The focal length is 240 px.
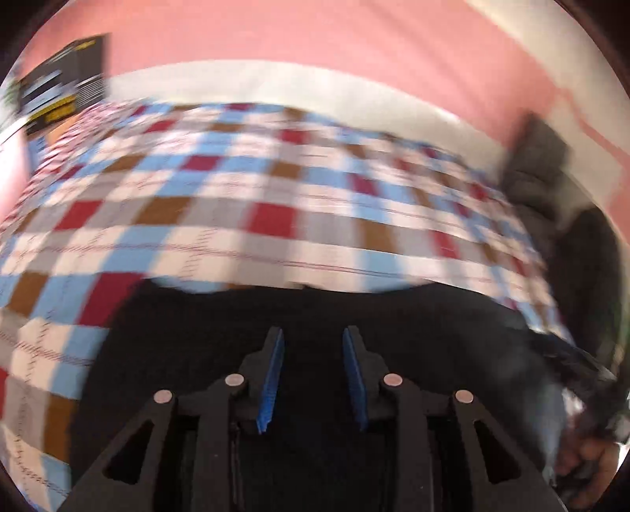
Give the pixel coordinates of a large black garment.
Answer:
[315, 315]

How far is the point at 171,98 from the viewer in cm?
50.3

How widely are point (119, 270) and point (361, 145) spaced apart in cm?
60.4

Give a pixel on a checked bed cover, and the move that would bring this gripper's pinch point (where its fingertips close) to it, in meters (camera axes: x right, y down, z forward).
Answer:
(236, 197), offset (-0.111, -0.144, 0.209)

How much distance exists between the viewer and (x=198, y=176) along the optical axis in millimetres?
352

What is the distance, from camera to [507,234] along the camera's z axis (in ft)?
1.802

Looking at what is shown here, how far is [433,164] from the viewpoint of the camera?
2.135 ft

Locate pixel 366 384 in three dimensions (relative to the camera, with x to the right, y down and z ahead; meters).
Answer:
(0.019, 0.039, 0.076)

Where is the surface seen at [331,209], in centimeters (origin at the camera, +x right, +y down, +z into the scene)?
(3.1, -9.6, 37.6)

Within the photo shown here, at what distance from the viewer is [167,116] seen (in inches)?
17.26

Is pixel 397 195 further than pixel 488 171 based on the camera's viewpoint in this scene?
No

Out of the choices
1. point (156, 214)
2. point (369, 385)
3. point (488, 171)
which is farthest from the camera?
point (488, 171)

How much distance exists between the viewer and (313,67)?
504mm

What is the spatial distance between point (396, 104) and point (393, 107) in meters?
0.015

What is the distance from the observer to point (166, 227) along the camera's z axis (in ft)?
0.880

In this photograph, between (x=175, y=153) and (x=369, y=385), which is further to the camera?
(x=175, y=153)

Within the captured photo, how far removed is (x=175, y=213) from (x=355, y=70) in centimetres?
62.5

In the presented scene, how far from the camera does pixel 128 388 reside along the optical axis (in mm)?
119

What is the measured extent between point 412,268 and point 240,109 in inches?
22.78
